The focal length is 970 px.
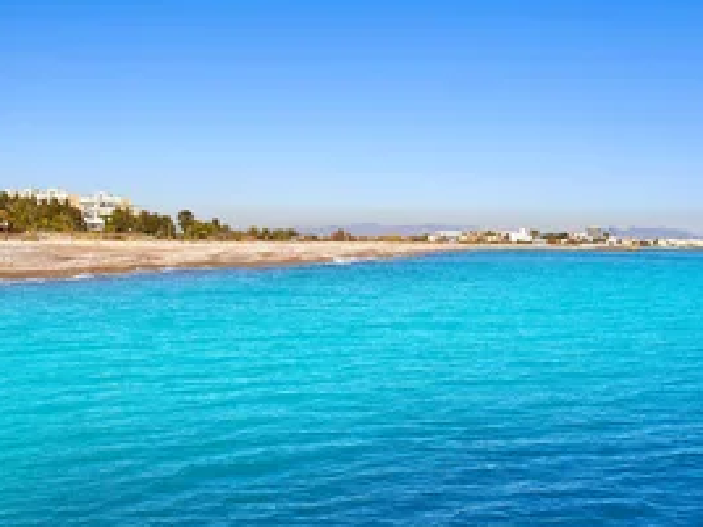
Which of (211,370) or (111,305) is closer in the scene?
(211,370)

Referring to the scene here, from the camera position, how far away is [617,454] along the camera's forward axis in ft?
63.3

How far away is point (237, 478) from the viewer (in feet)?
54.1

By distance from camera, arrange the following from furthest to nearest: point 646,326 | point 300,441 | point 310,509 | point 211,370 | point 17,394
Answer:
point 646,326 > point 211,370 > point 17,394 > point 300,441 > point 310,509

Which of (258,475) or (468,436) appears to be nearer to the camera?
(258,475)

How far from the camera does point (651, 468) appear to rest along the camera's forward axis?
18.4 metres

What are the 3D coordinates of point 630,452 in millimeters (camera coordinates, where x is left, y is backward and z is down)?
(-5298, -19577, 3612)

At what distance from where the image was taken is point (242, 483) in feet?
53.1

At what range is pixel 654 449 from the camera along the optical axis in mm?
19893

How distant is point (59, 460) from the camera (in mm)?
17449

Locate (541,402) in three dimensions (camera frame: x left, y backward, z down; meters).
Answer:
(-4.62, -24.83, 3.42)

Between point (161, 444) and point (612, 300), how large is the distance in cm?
5063

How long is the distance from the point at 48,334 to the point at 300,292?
30.6 meters

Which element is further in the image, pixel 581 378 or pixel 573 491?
pixel 581 378

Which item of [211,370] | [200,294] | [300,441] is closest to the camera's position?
[300,441]

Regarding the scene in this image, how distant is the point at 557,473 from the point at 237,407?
318 inches

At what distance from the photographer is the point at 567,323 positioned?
4728 centimetres

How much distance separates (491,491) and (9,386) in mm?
14480

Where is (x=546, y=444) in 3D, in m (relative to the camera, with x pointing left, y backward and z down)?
(-3.81, -19.98, 3.57)

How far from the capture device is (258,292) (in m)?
64.9

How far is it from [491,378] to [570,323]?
19.6 meters

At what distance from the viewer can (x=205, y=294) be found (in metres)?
60.5

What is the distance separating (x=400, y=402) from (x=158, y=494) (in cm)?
986
